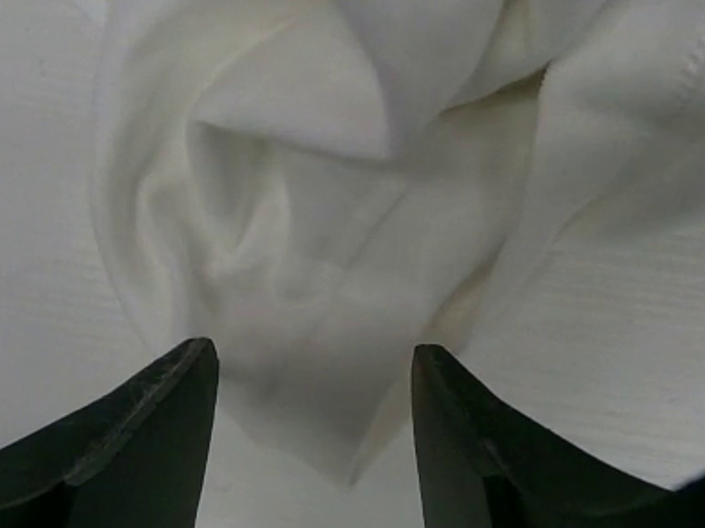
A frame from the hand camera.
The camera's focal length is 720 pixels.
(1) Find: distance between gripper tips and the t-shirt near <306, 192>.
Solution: Roughly 0.037 metres.
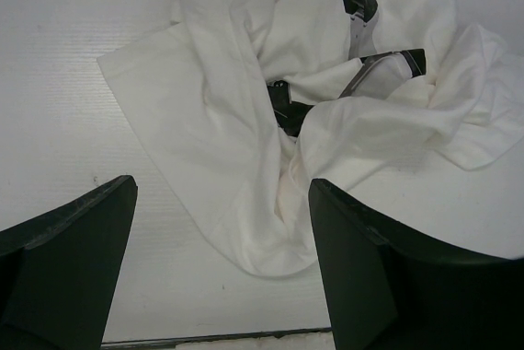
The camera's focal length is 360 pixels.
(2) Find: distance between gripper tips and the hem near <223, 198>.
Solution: Roughly 0.194 metres.
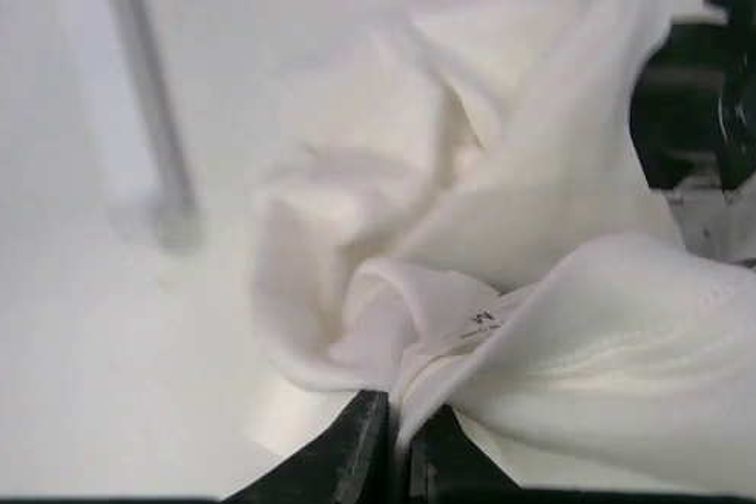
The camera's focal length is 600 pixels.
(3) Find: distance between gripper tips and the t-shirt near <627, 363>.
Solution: Roughly 0.056 metres.
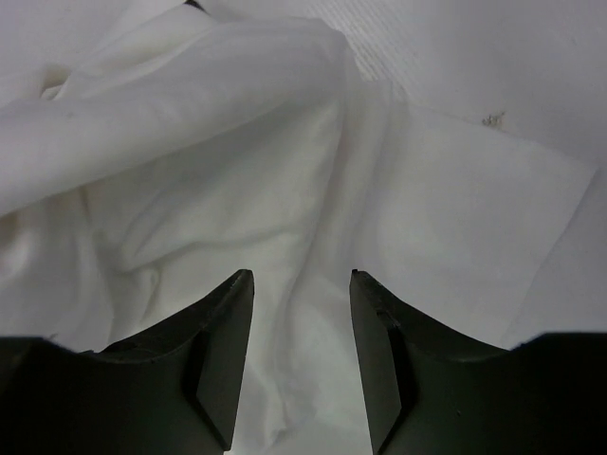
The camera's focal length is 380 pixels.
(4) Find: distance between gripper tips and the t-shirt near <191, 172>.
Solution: Roughly 0.076 metres.
